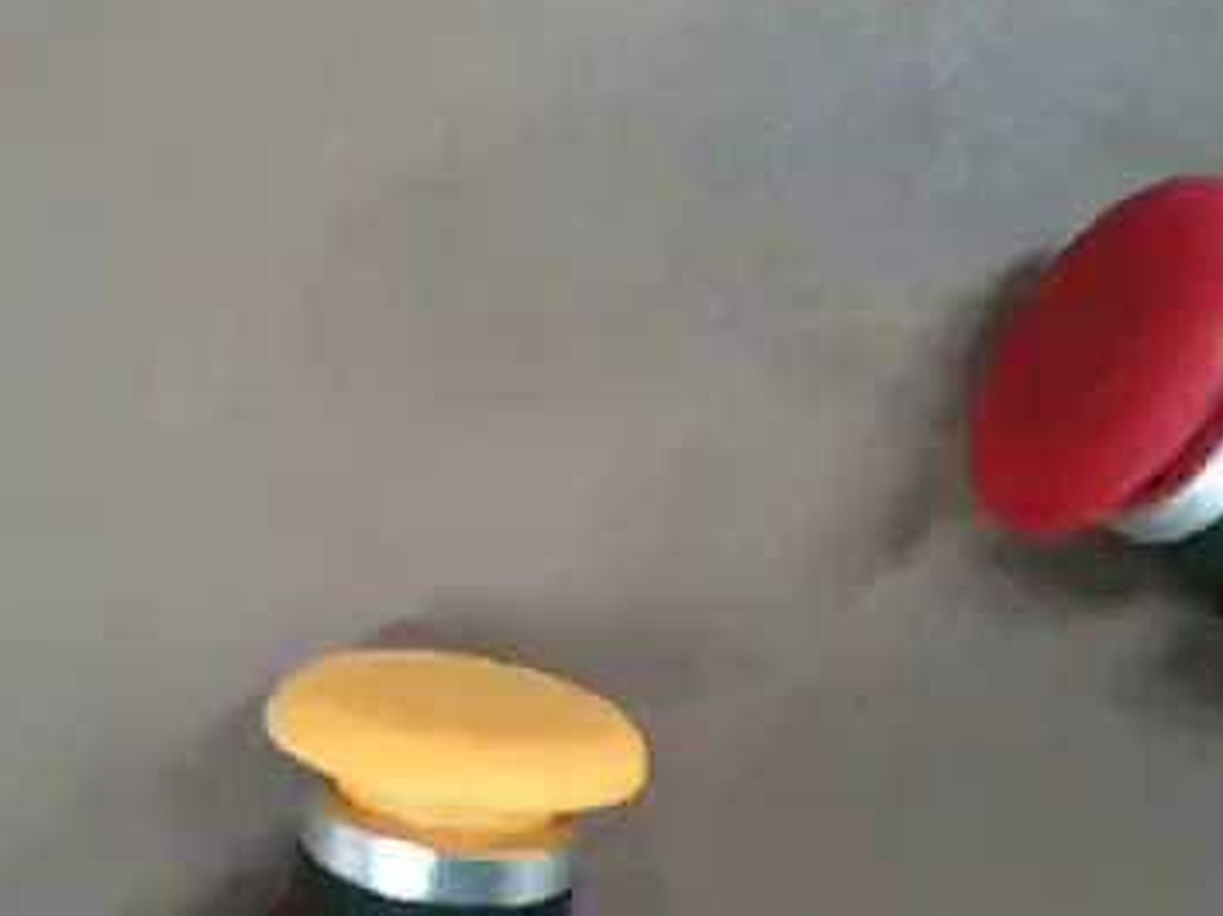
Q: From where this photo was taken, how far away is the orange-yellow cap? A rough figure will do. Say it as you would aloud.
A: five inches
